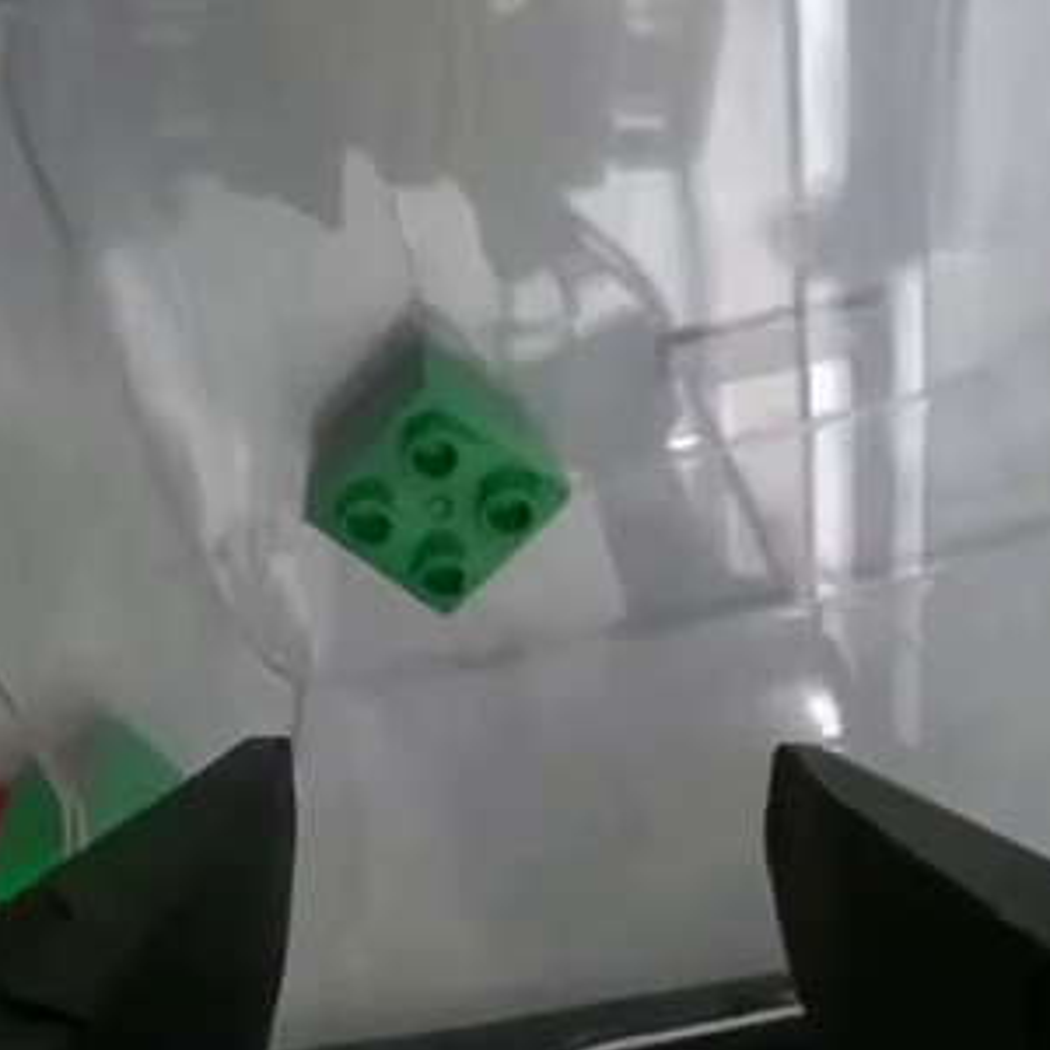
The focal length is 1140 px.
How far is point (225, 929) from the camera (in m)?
0.079
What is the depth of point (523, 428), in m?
0.200
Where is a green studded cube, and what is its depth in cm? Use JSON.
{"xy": [439, 495], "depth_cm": 19.2}
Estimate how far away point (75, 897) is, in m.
0.072
